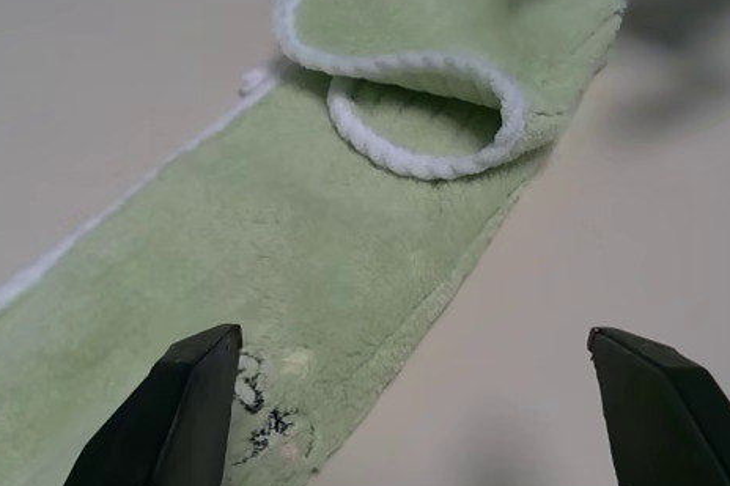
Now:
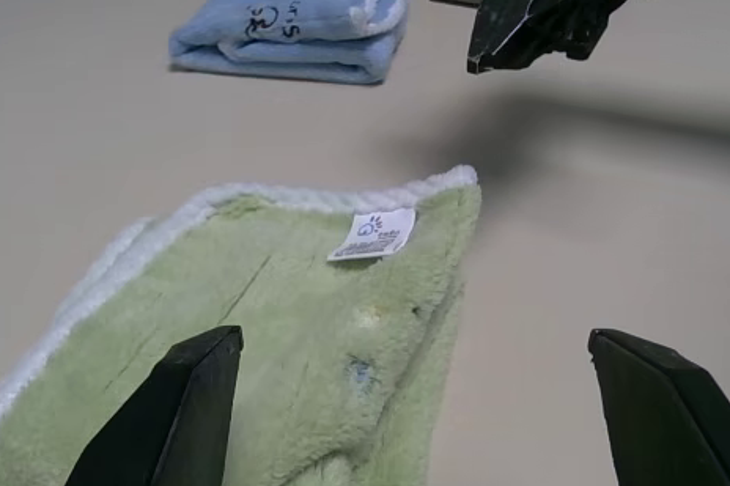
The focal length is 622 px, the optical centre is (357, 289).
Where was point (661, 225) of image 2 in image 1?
out of view
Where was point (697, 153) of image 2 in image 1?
out of view
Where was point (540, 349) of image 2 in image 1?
[669, 180]
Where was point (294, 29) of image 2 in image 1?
out of view
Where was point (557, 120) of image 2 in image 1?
out of view
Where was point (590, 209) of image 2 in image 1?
out of view
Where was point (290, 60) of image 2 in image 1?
out of view
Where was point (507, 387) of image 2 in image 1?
[631, 207]
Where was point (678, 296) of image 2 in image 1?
out of view
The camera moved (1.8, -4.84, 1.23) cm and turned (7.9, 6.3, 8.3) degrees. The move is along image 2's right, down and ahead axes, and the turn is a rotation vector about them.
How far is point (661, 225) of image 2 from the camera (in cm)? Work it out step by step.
Match in image 1: out of view, so can't triangulate
Depth by eye ≈ 30.6 cm
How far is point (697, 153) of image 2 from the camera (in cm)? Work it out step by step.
Match in image 1: out of view, so can't triangulate
Depth by eye ≈ 35.6 cm
